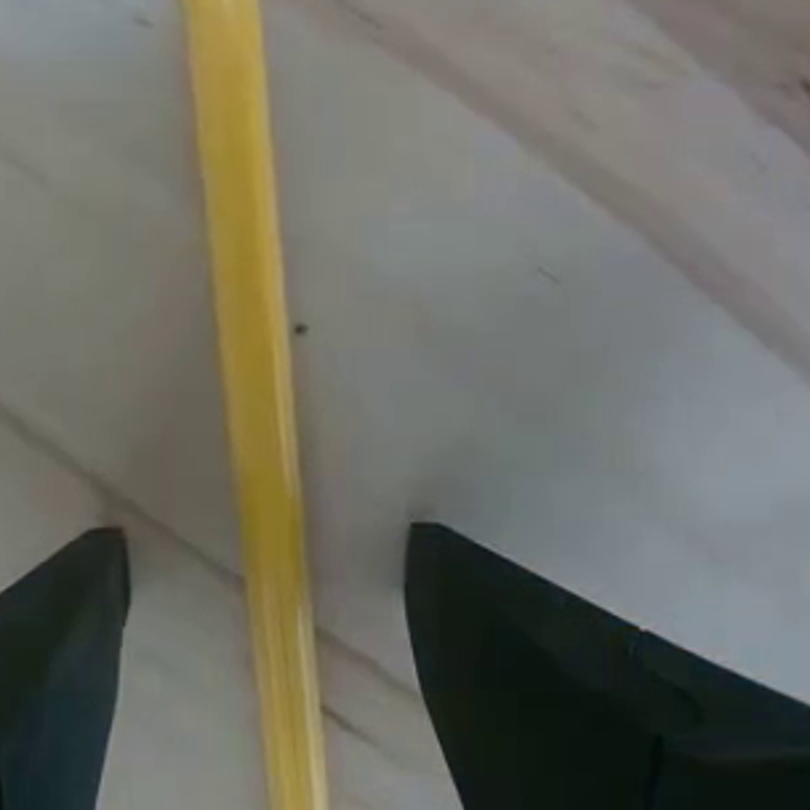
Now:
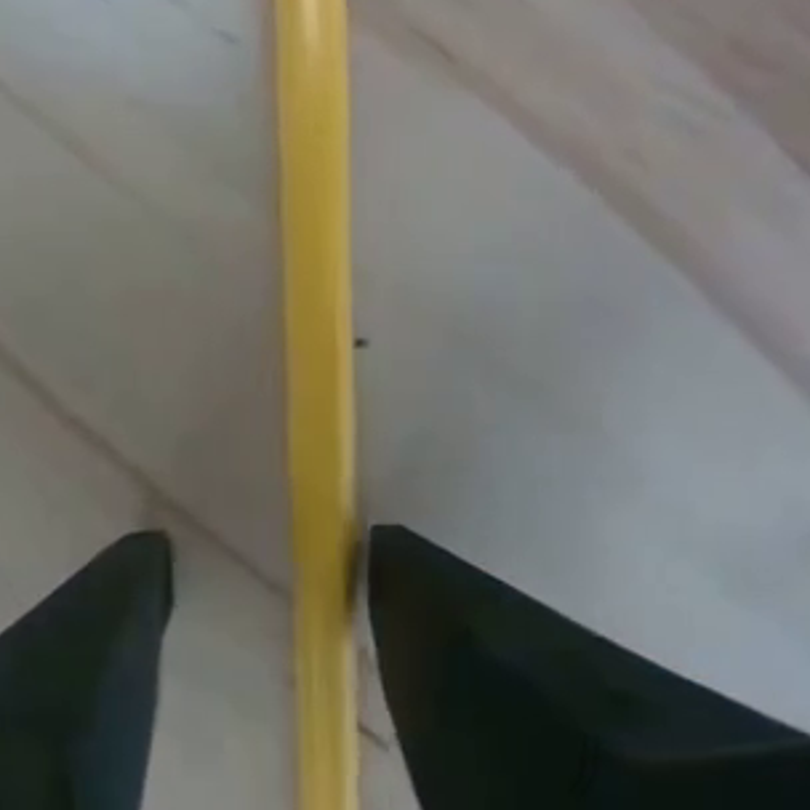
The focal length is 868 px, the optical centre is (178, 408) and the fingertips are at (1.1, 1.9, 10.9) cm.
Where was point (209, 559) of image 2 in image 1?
[166, 552]
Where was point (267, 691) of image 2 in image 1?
[228, 675]
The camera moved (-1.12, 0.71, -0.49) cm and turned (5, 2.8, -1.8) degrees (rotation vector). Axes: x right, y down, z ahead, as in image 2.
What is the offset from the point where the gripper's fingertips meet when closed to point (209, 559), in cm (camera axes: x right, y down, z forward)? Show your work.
In image 1: (166, 552)
Lens distortion: small
Corrected for the turn = (166, 552) rotated by (-5, -2.8, 1.8) degrees = (117, 630)
Shift in x = 117 − 209 = -92 px
Pixels from centre = 117 − 178 = -61 px
Depth = (focal length × move right − pixels from centre × move ahead) ÷ shift = (868 × (-1.12) − (-61) × (-0.49)) ÷ (-92) = (-972.16 − 29.89) ÷ (-92) = -1002.05 ÷ (-92) = 10.9 cm
Right of the camera = (x − centre x) × depth ÷ focal length = (209 − 178) × 10.9 ÷ 868 = 0.4 cm
Down from the camera = (y − centre y) × depth ÷ focal length = (559 − 408) × 10.9 ÷ 868 = 1.9 cm
Offset = (right, down, depth) − fingertips = (0.4, 1.9, 10.9) − (1.1, 1.9, 10.9) = (-0.7, 0.0, 0.0) cm
Between the fingers? yes
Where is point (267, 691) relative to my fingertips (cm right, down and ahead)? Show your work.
In image 1: (228, 675)
Lens distortion: small
Corrected for the turn = (228, 675) rotated by (-5, -2.8, 1.8) degrees = (177, 761)
Shift in x = 177 − 267 = -90 px
Pixels from centre = 177 − 178 = -1 px
Depth = (focal length × move right − pixels from centre × move ahead) ÷ shift = (868 × (-1.12) − (-1) × (-0.49)) ÷ (-90) = (-972.16 − 0.49) ÷ (-90) = -972.65 ÷ (-90) = 10.8 cm
Right of the camera = (x − centre x) × depth ÷ focal length = (267 − 178) × 10.8 ÷ 868 = 1.1 cm
Down from the camera = (y − centre y) × depth ÷ focal length = (691 − 408) × 10.8 ÷ 868 = 3.5 cm
Offset = (right, down, depth) − fingertips = (1.1, 3.5, 10.8) − (1.1, 1.9, 10.9) = (0.0, 1.6, -0.1) cm
Between the fingers? maybe
